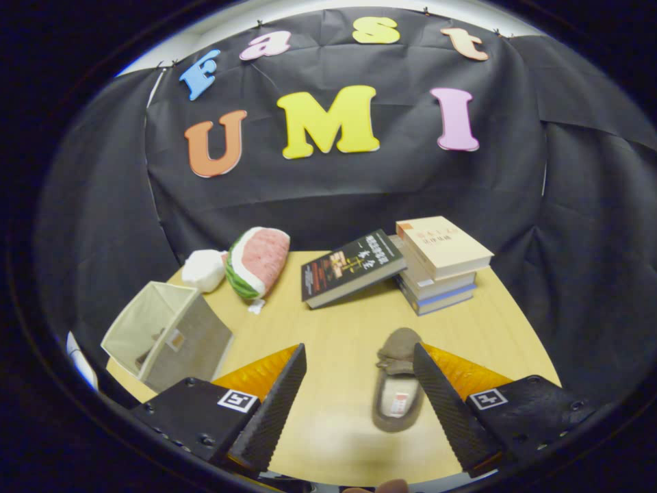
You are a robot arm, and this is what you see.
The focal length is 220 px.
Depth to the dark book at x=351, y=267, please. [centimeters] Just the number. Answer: 52.2
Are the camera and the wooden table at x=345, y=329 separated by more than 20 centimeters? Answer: yes
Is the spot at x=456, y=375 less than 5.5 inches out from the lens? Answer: yes
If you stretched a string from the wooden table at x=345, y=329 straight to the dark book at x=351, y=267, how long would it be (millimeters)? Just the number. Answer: 167
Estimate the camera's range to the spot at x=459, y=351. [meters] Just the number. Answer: 0.320
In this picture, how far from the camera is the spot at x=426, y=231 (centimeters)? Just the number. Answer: 55.3
